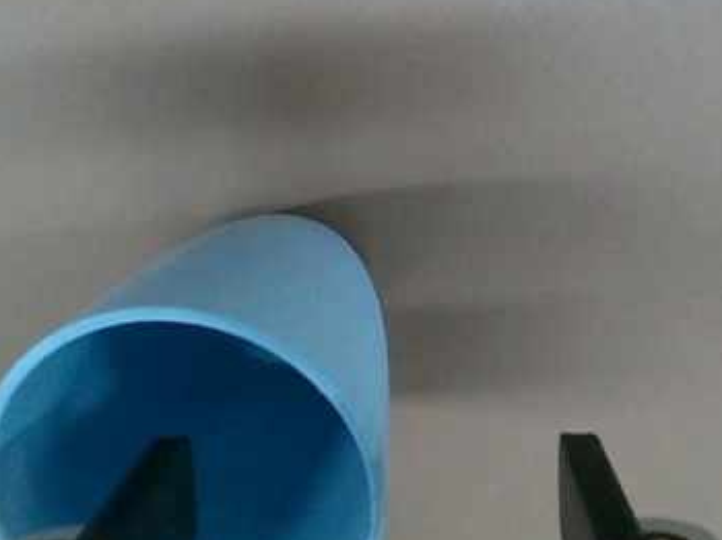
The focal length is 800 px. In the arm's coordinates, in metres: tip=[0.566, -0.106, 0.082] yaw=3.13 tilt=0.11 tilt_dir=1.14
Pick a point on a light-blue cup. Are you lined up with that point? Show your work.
Light-blue cup: pixel (287, 444)
Where the gripper would land: (375, 464)
Offset right in the picture ≈ -0.032 m
Offset up in the picture ≈ -0.031 m (measured parallel to the ground, though from here the point appears above the landing spot)
Picture right, in the arm's axes = (cos(yaw), sin(yaw)) = (cos(3.13), sin(3.13)) = (-1.000, 0.012)
Picture up, in the arm's axes = (-sin(yaw), cos(yaw)) = (-0.012, -1.000)
Move = offset right × picture right + offset up × picture up = -0.032 × (-1.000, 0.012) + (-0.031) × (-0.012, -1.000) = (0.032, 0.031) m
Goal = tip + move = (0.566, -0.106) + (0.032, 0.031) = (0.598, -0.075) m
Length of the move = √(0.032² + 0.031²) = 0.045 m
Lined up (within 0.02 m)? 0.045 ≥ 0.02, so no
